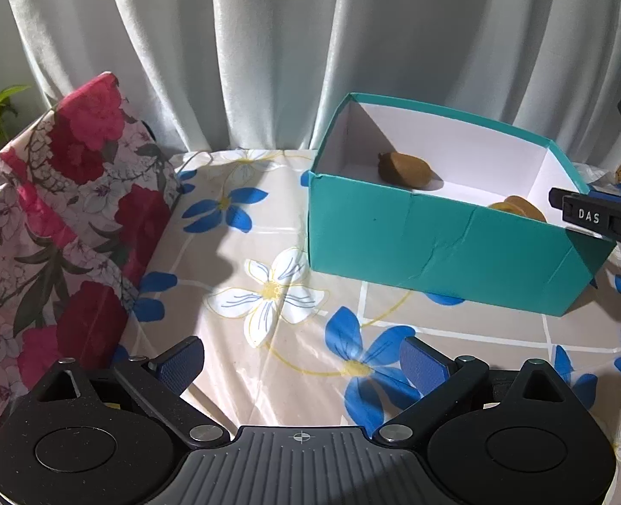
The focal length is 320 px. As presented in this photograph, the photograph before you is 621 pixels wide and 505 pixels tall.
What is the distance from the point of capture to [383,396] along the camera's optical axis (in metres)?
0.226

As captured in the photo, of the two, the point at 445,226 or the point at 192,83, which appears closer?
the point at 445,226

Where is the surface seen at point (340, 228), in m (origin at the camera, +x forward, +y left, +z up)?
(0.264, -0.025, 0.019)

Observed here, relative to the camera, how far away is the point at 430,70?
0.396m

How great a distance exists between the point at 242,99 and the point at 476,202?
34.7 cm

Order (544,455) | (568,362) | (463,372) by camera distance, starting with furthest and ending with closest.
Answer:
(568,362) → (463,372) → (544,455)

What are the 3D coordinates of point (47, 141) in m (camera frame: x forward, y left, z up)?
(0.209, 0.241, 0.105)

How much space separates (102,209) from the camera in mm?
271

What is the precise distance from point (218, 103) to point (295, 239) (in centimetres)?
25.8

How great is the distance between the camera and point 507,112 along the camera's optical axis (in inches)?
17.06

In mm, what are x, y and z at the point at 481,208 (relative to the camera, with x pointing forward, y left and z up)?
(210, -125, 32)

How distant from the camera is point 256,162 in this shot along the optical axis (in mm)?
452

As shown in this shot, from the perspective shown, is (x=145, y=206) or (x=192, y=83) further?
(x=192, y=83)

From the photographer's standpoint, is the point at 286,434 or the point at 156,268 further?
the point at 156,268

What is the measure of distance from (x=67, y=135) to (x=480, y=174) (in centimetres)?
49.8

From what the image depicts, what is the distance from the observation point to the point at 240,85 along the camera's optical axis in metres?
0.383

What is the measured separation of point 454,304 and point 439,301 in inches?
0.62

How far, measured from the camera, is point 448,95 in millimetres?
429

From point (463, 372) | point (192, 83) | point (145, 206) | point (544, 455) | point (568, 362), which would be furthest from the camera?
point (192, 83)

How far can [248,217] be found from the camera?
0.368 m

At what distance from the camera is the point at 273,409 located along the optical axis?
220 millimetres

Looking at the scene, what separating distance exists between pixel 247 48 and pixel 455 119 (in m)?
0.275

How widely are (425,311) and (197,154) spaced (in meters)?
0.372
